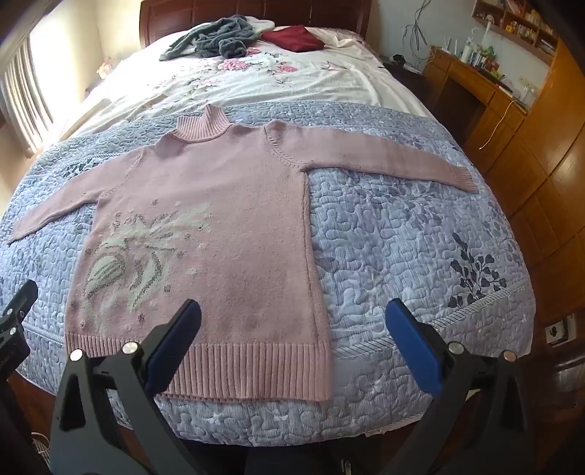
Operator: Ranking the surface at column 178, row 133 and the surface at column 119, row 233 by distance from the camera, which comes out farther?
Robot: Farther: the surface at column 178, row 133
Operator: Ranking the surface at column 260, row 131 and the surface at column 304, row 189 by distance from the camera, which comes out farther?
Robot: Farther: the surface at column 260, row 131
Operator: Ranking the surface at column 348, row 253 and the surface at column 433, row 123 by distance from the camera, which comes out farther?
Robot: Farther: the surface at column 433, row 123
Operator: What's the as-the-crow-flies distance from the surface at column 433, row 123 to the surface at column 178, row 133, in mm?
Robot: Around 825 millimetres, point to point.
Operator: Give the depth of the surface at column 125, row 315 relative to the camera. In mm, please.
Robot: Around 256 millimetres.
